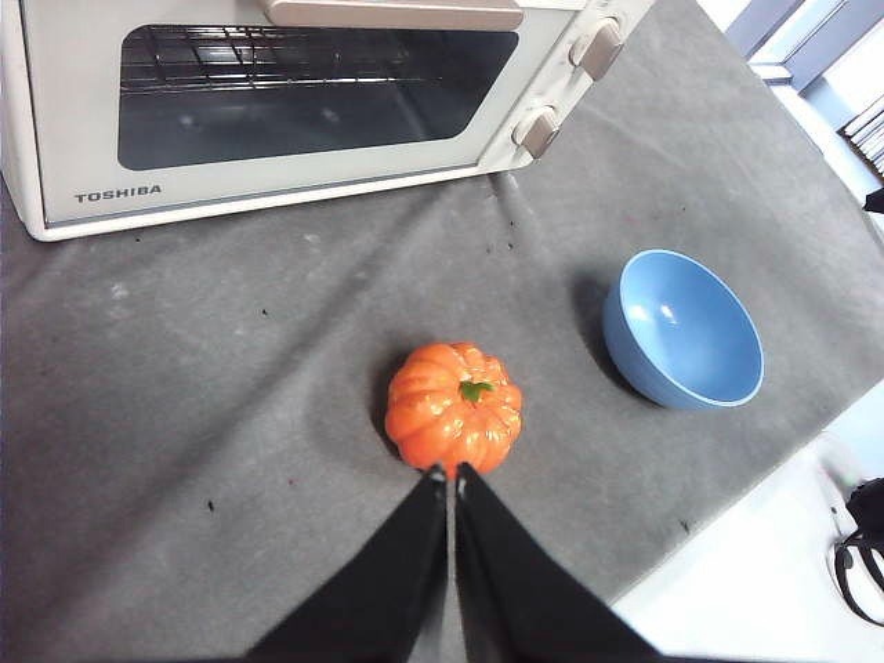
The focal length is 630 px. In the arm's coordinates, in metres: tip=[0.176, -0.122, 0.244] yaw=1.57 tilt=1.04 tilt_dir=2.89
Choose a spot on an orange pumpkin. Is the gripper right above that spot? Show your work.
Orange pumpkin: pixel (452, 406)
Going straight down, the gripper lands at: (275, 646)
Offset right in the picture ≈ 0.070 m
Offset up in the picture ≈ 0.116 m
Picture right, in the arm's axes = (cos(yaw), sin(yaw)) = (cos(1.57), sin(1.57)) = (0.001, 1.000)
Picture up, in the arm's axes = (-sin(yaw), cos(yaw)) = (-1.000, 0.001)
Move = offset right * picture right + offset up * picture up = 0.070 * (0.001, 1.000) + 0.116 * (-1.000, 0.001) = (-0.116, 0.070) m
New position = tip + move = (0.176, -0.122) + (-0.116, 0.070) = (0.060, -0.052) m
Distance to move = sqrt((-0.116)^2 + 0.070^2) = 0.135 m
Lined up (within 0.02 m)? 0.135 >= 0.02, so no
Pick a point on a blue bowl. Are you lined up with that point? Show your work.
Blue bowl: pixel (683, 339)
Going straight down, the gripper lands at: (275, 646)
Offset right in the picture ≈ 0.297 m
Offset up in the picture ≈ 0.248 m
Picture right, in the arm's axes = (cos(yaw), sin(yaw)) = (cos(1.57), sin(1.57)) = (0.001, 1.000)
Picture up, in the arm's axes = (-sin(yaw), cos(yaw)) = (-1.000, 0.001)
Move = offset right * picture right + offset up * picture up = 0.297 * (0.001, 1.000) + 0.248 * (-1.000, 0.001) = (-0.248, 0.297) m
New position = tip + move = (0.176, -0.122) + (-0.248, 0.297) = (-0.072, 0.175) m
Distance to move = sqrt((-0.248)^2 + 0.297^2) = 0.387 m
Lined up (within 0.02 m)? 0.387 >= 0.02, so no
